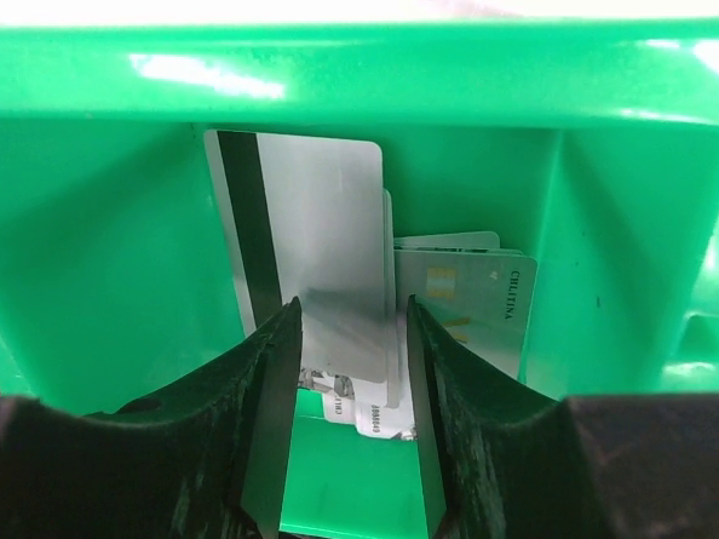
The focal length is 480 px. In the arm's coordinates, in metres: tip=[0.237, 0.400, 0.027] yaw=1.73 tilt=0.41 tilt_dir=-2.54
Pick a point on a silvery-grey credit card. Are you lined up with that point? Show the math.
Silvery-grey credit card: at (478, 293)
Going straight down, the gripper lands at: (356, 305)
Error right in the image ≈ 0.038 m
Error up in the image ≈ 0.007 m
Image right, in the arm's axes = (cos(yaw), sin(yaw)) = (cos(1.73), sin(1.73)) = (-0.159, 0.987)
Image up, in the arm's axes = (-sin(yaw), cos(yaw)) = (-0.987, -0.159)
Move = error right × image right + error up × image up = 0.038 × (-0.159, 0.987) + 0.007 × (-0.987, -0.159) = (-0.013, 0.036) m
Goal = tip + move = (0.237, 0.400) + (-0.013, 0.036) = (0.224, 0.436) m
Length of the move = √((-0.013)² + 0.036²) = 0.038 m
Lined up (within 0.02 m)? 0.038 ≥ 0.02, so no
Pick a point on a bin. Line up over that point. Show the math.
Bin: at (593, 142)
Going straight down, the gripper lands at: (356, 305)
Error right in the image ≈ 0.057 m
Error up in the image ≈ 0.060 m
Image right, in the arm's axes = (cos(yaw), sin(yaw)) = (cos(1.73), sin(1.73)) = (-0.159, 0.987)
Image up, in the arm's axes = (-sin(yaw), cos(yaw)) = (-0.987, -0.159)
Move = error right × image right + error up × image up = 0.057 × (-0.159, 0.987) + 0.060 × (-0.987, -0.159) = (-0.068, 0.047) m
Goal = tip + move = (0.237, 0.400) + (-0.068, 0.047) = (0.169, 0.447) m
Length of the move = √((-0.068)² + 0.047²) = 0.083 m
Lined up to begin with (within 0.02 m)? 0.083 ≥ 0.02, so no
